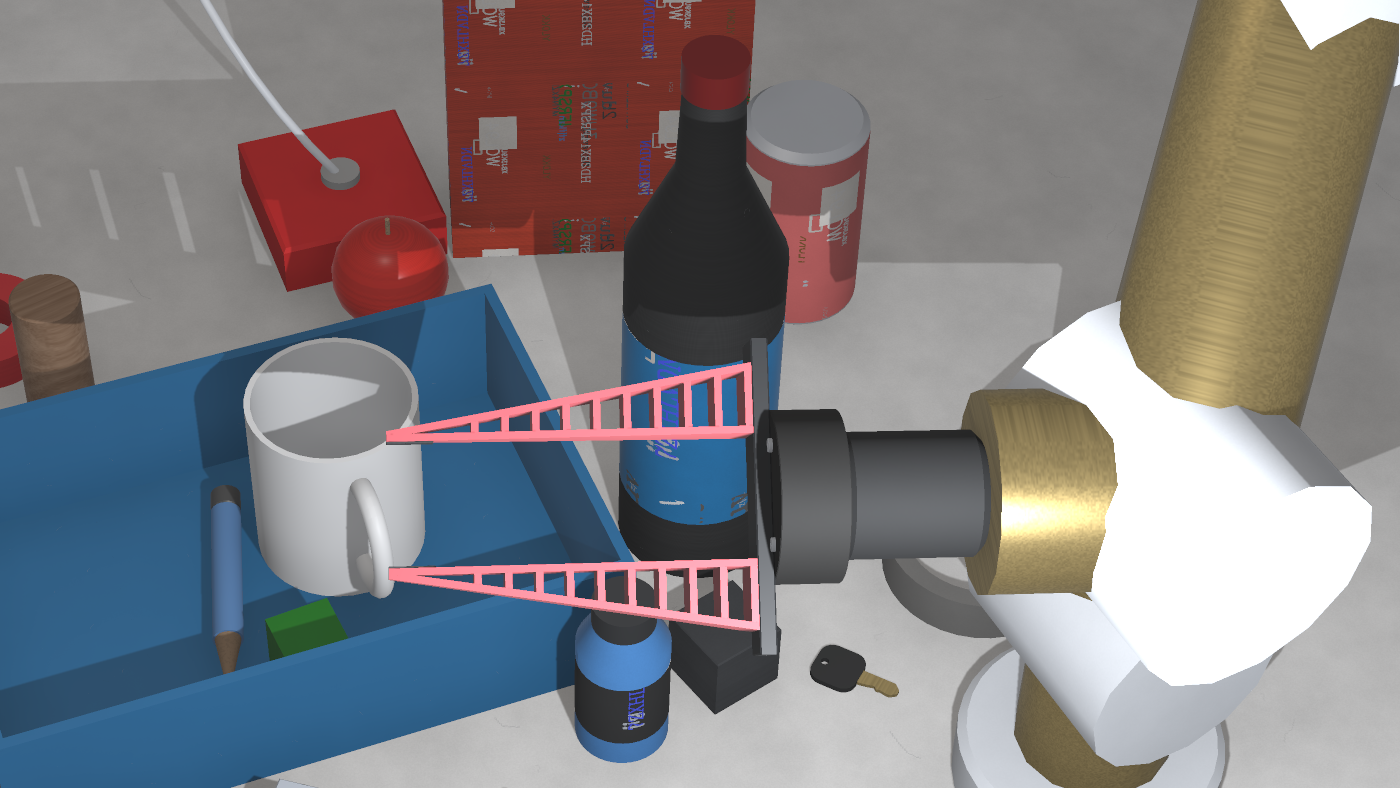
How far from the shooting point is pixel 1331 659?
56.65 inches

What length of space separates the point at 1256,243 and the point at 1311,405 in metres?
0.575

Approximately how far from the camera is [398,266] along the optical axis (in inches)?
60.39

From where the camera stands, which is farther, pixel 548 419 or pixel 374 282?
pixel 374 282

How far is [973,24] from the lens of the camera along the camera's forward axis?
1.769 m

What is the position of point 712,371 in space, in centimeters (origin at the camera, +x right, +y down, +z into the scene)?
(0.4, -0.8, 101.3)

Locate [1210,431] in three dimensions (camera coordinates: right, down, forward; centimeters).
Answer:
(17.2, 1.3, 99.4)

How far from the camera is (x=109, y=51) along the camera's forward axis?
172.5cm

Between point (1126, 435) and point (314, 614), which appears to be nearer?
point (1126, 435)

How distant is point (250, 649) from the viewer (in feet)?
4.648

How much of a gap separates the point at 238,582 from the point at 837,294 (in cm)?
36.1

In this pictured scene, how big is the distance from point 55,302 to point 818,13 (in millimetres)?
531

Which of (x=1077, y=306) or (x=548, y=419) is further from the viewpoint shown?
(x=1077, y=306)

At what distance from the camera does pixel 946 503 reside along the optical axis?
1006 millimetres

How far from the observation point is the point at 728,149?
129.1cm

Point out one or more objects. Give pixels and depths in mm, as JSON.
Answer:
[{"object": "cylinder", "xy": [50, 336], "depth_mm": 1458}, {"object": "block", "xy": [720, 656], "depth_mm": 1379}]

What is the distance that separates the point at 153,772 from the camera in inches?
52.53

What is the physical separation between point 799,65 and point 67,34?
430 mm
